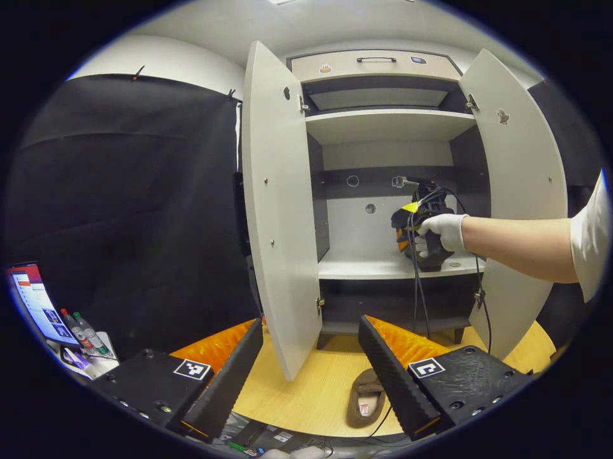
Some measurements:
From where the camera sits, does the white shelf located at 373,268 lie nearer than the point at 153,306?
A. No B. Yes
B
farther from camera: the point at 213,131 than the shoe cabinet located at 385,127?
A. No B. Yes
B
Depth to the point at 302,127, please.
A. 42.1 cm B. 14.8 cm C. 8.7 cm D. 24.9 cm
A
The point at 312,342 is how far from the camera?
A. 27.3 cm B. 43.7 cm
B
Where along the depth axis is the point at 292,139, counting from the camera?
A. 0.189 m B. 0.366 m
B
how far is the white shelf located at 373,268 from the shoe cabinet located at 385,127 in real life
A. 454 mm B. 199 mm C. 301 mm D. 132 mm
A
